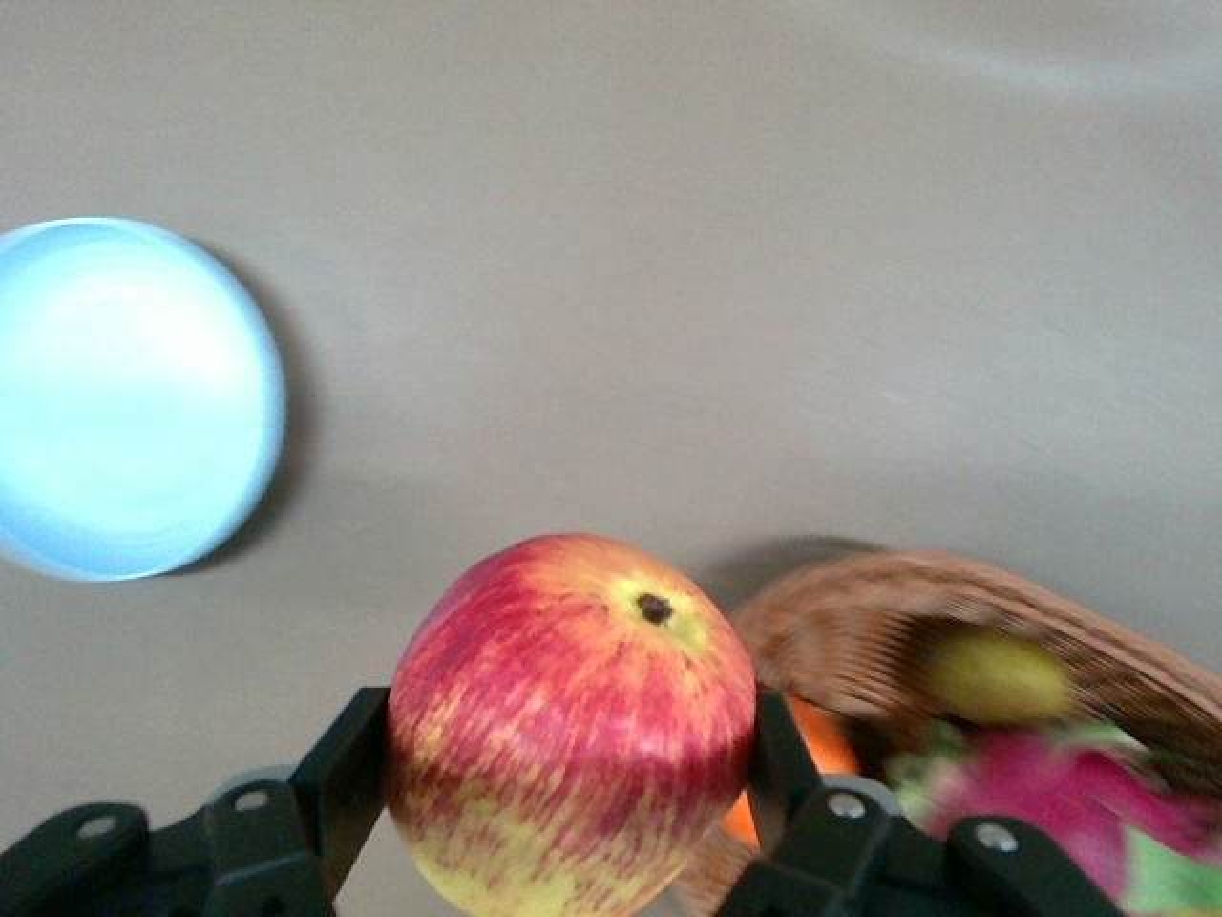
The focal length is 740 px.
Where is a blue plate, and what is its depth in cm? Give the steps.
Pixel: (142, 373)
Edges: (143, 224), (143, 575)
Size in pixels = 575 - 224 = 351 px
True size ≈ 19.2 cm
Depth = focal length * true size / size in pixels = 740 * 19.2 / 351 = 40.5 cm
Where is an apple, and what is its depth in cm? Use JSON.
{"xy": [569, 715], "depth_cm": 12.1}
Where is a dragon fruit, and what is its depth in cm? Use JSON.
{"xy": [1148, 845], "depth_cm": 31.4}
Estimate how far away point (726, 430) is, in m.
0.415
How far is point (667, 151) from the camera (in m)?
0.402
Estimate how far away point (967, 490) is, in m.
0.413
